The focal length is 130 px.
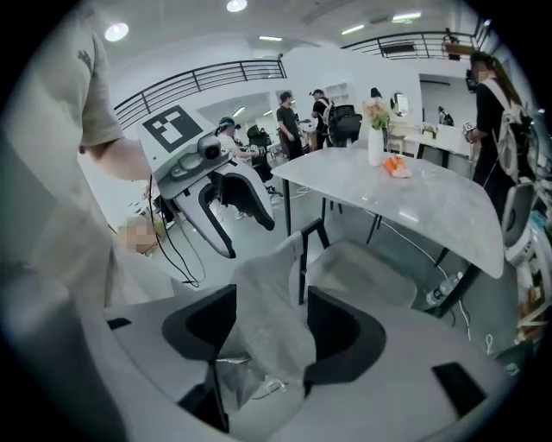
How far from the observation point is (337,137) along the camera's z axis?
175.9 cm

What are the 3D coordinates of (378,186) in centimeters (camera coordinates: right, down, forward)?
(39.0, -13.7, 40.6)

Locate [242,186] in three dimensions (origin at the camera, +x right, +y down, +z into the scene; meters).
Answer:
(-0.045, -0.051, 0.177)

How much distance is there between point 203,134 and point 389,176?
0.650 metres

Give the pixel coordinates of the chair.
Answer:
(362, 272)

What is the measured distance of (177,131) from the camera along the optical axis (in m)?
0.112

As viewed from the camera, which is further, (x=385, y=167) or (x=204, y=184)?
(x=385, y=167)

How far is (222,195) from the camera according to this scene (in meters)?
0.199

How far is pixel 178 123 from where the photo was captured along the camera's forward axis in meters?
0.112

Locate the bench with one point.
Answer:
(414, 203)

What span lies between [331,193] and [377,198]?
0.517ft

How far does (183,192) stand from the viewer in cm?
14.2

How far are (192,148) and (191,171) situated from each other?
0.027 m

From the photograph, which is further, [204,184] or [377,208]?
[377,208]

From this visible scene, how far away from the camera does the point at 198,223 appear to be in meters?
0.137

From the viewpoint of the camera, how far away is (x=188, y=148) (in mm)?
123

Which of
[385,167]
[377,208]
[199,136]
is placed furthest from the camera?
[385,167]

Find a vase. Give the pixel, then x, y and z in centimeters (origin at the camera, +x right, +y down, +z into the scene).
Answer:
(375, 142), at (47.0, -37.0, 46.1)

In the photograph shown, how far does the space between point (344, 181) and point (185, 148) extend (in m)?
0.545

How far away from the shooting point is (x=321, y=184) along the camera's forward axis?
52.3 centimetres
